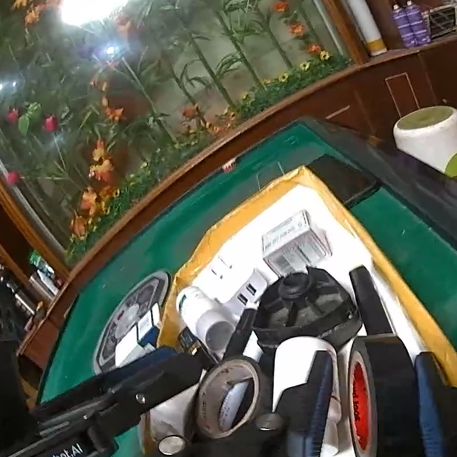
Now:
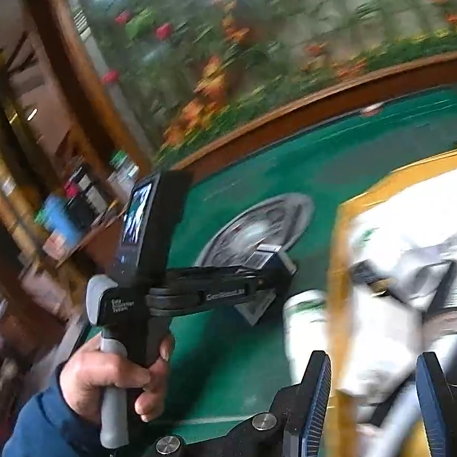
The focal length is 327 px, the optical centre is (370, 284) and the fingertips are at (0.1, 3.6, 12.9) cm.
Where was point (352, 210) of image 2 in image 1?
[184, 278]
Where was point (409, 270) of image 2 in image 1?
[206, 330]
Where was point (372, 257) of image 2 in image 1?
[187, 324]
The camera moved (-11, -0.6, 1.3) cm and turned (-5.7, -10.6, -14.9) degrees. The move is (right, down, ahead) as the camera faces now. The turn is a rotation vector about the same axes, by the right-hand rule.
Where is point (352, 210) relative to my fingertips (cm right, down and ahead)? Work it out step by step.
Match in image 1: (184, 278)
Lens distortion: too large to triangulate
Estimated depth ≈ 31.9 cm
Right of the camera = (x - centre x) * depth / focal length = (352 - 370) * 31.9 / 327 = -1.8 cm
Down from the camera = (y - centre y) * depth / focal length = (210 - 284) * 31.9 / 327 = -7.2 cm
Offset = (right, down, depth) - fingertips = (-1.8, -7.2, 31.9) - (0.1, 3.6, 12.9) = (-1.9, -10.8, 19.0) cm
Between the fingers? no
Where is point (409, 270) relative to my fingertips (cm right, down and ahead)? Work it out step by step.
Match in image 1: (206, 330)
Lens distortion: too large to triangulate
Estimated depth ≈ 22.8 cm
Right of the camera = (x - centre x) * depth / focal length = (409 - 370) * 22.8 / 327 = 2.7 cm
Down from the camera = (y - centre y) * depth / focal length = (270 - 284) * 22.8 / 327 = -1.0 cm
Offset = (right, down, depth) - fingertips = (2.7, -1.0, 22.8) - (0.1, 3.6, 12.9) = (2.6, -4.6, 9.9) cm
Between the fingers? no
